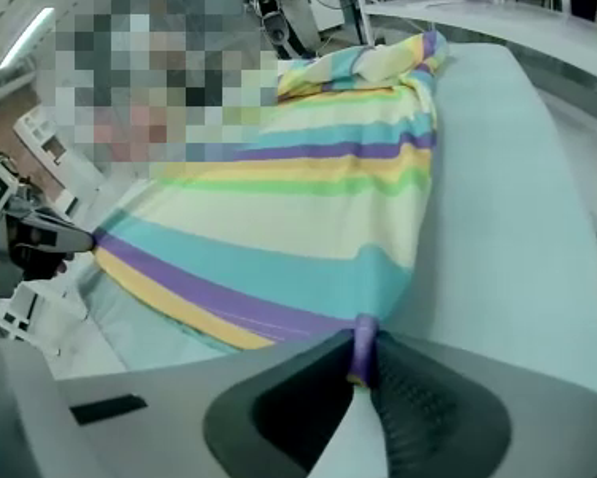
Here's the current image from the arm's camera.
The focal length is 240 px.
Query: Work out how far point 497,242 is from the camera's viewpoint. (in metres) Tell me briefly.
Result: Point 497,242 appears at a camera distance of 0.112 meters.
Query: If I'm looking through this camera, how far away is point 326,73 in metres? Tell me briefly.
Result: The estimated depth of point 326,73 from the camera is 0.281 meters.
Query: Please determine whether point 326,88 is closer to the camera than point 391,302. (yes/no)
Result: No
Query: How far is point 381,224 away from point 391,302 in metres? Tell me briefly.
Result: Point 391,302 lies at a distance from point 381,224 of about 0.048 meters.
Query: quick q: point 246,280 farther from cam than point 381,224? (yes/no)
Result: Yes
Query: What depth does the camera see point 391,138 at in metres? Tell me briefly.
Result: Seen from the camera, point 391,138 lies at a depth of 0.185 meters.
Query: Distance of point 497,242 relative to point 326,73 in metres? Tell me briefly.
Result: The Euclidean distance from point 326,73 to point 497,242 measures 0.297 meters.
